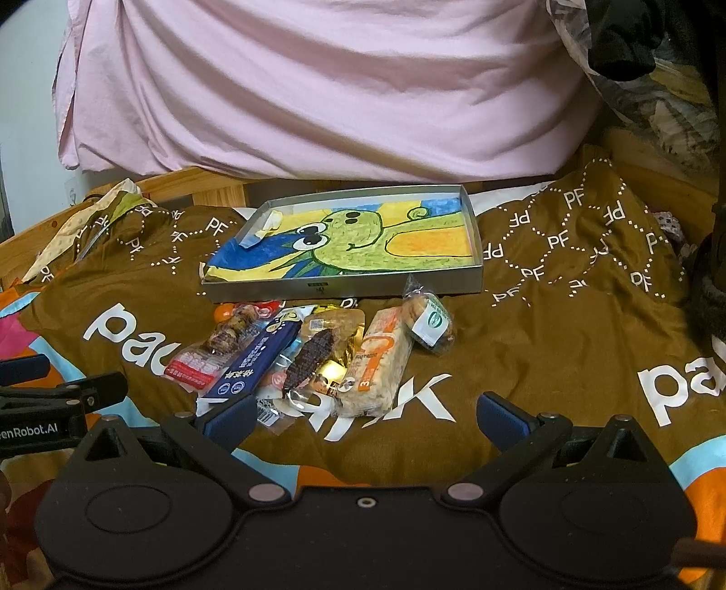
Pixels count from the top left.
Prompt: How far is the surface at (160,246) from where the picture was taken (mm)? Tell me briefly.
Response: 461 mm.

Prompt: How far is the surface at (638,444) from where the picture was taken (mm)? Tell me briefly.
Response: 62 mm.

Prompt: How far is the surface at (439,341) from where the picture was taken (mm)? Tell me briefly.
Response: 287 mm.

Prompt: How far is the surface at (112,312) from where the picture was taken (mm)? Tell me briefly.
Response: 320 mm.

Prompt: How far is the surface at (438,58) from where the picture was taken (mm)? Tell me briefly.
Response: 449 mm.

